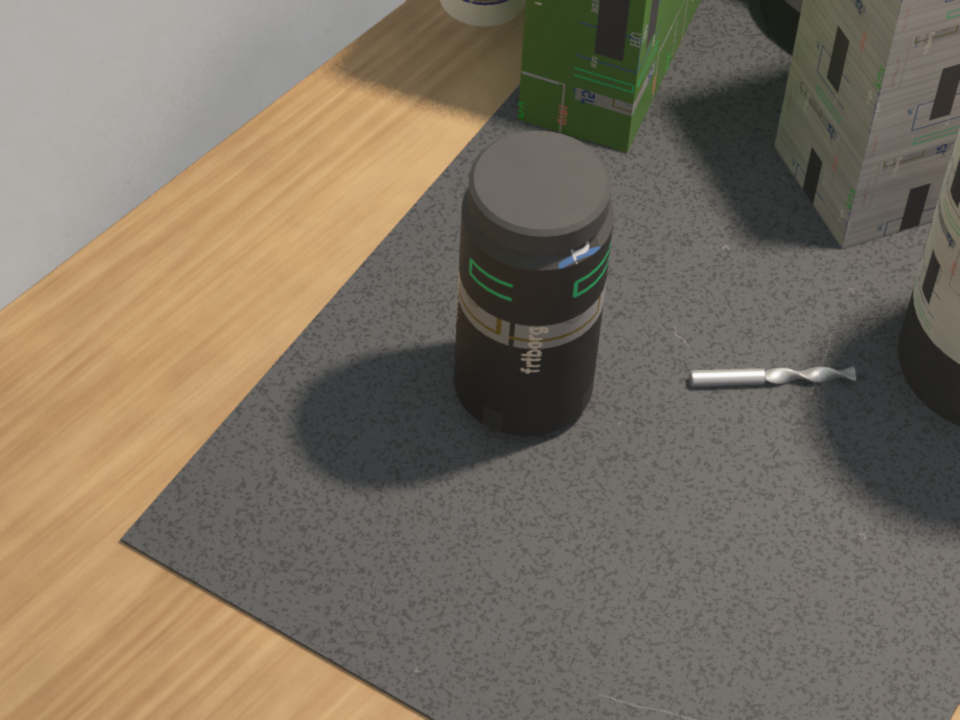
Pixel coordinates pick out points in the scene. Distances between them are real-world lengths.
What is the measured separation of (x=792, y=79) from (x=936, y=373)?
168 mm

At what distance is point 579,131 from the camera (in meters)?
1.150

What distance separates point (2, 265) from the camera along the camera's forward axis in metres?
2.166

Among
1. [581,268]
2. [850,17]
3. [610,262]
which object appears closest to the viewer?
[581,268]

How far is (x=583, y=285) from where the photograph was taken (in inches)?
37.84

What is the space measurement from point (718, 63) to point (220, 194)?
0.267 metres

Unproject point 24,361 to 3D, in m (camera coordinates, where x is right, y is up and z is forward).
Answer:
(-0.208, -0.001, 1.059)

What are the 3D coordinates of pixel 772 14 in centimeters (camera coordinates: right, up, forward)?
(15.1, 17.8, 119.4)

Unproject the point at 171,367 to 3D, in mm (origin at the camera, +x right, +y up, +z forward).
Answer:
(-141, -3, 1060)

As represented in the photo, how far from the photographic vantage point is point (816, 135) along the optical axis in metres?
1.106

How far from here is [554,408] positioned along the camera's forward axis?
1.021m

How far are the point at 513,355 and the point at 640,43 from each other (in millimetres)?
188

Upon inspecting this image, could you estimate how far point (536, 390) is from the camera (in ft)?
3.304

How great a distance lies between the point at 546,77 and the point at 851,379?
21.3cm

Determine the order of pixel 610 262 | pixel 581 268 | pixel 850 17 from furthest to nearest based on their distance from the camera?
1. pixel 610 262
2. pixel 850 17
3. pixel 581 268

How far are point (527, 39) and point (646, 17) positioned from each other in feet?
0.212

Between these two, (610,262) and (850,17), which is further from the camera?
(610,262)

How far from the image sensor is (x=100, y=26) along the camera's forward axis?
2.366 m

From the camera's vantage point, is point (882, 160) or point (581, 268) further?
point (882, 160)

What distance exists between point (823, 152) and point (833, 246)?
4.7cm

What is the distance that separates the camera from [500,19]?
1203mm

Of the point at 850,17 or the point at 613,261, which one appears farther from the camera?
the point at 613,261

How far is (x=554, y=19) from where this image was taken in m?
1.099
